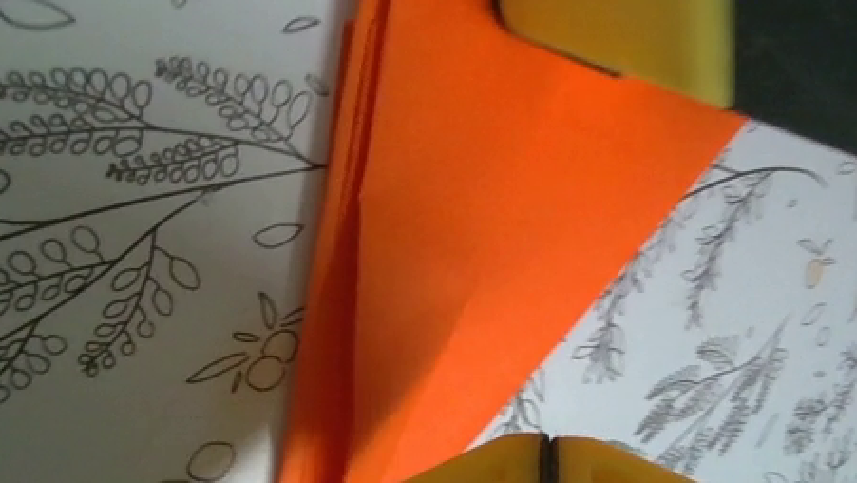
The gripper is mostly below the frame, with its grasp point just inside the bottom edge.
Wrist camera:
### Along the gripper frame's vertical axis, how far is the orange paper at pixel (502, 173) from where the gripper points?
2.3 cm up

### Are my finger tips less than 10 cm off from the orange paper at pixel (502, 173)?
yes

